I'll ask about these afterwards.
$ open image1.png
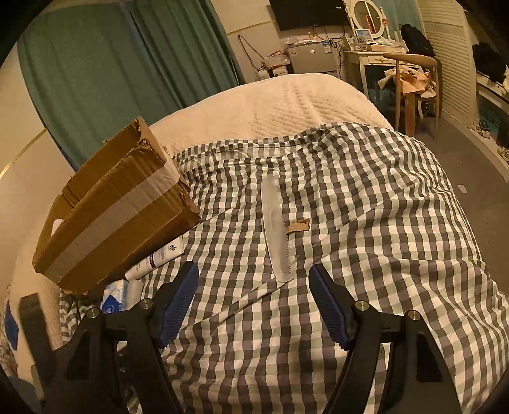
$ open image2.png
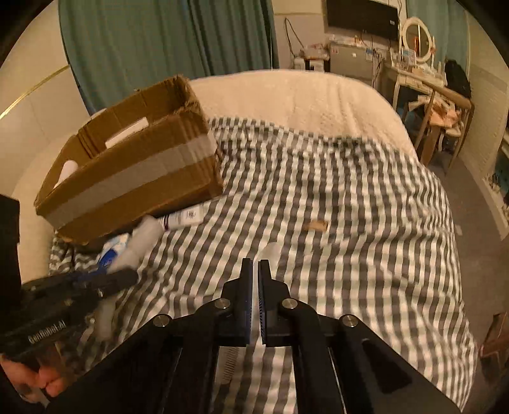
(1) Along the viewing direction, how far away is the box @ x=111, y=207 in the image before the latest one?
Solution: Close to 187 millimeters.
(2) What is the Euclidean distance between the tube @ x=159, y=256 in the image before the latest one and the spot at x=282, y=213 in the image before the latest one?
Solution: Looks like 180 millimeters.
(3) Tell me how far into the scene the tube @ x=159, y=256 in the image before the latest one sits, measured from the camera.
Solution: Maybe 248 millimeters.
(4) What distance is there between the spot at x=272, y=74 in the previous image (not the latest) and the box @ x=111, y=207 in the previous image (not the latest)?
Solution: Just about 1778 millimeters.
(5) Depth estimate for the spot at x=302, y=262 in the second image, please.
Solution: I'd say 216 millimeters.
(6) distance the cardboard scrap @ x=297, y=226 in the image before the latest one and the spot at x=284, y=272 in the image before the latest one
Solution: Close to 58 millimeters.
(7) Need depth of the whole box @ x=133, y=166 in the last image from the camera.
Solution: Depth: 185 millimeters.
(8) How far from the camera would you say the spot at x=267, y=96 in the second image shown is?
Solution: Approximately 402 millimeters.
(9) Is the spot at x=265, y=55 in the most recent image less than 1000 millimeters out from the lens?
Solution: no
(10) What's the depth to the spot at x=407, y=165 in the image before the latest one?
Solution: It's roughly 195 millimeters from the lens.
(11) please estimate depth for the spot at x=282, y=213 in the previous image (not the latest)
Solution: It's 251 millimeters away.
